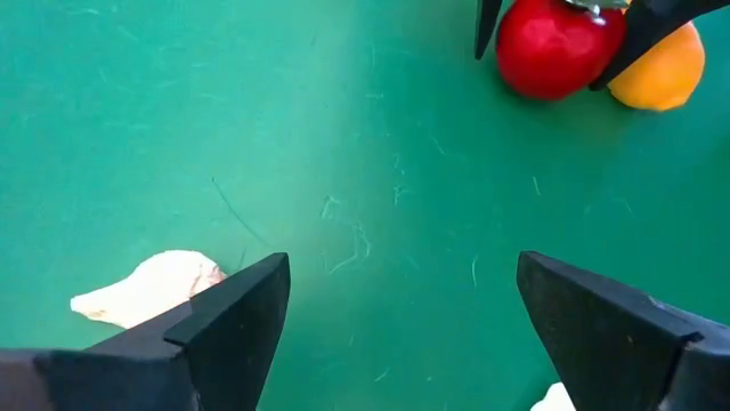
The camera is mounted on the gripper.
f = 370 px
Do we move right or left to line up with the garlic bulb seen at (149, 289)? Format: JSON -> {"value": "left"}
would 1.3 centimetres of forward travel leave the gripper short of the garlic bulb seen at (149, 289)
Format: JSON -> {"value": true}
